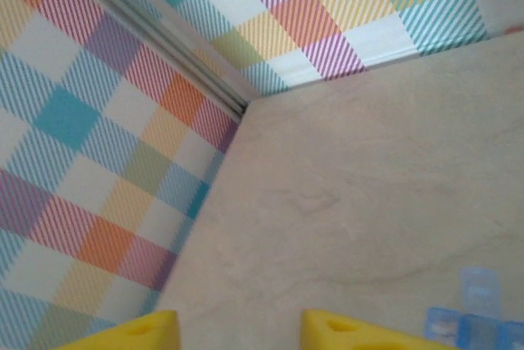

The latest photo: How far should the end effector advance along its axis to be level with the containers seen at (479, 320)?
About 155 millimeters.
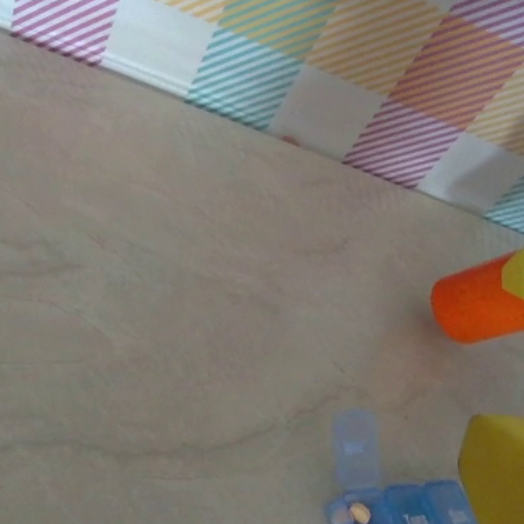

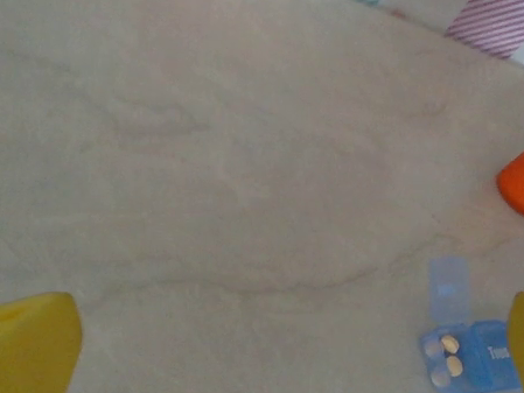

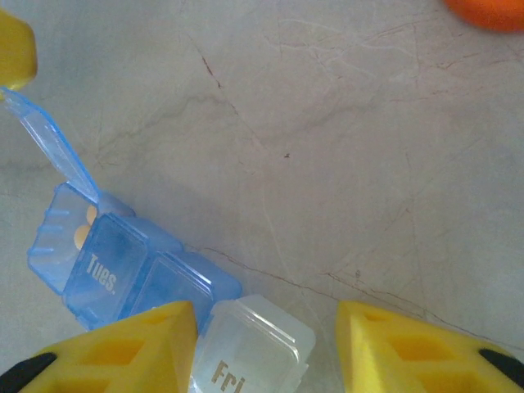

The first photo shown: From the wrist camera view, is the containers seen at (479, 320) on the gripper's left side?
no
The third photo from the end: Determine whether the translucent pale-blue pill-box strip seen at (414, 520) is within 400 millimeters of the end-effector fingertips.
yes
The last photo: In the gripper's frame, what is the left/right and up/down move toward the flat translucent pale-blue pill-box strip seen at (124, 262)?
Move 47 millimeters left and 5 millimeters up.
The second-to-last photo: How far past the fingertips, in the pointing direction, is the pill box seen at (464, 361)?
It's 125 millimeters.
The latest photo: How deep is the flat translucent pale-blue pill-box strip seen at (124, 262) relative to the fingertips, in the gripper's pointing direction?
I'd say 19 millimeters.
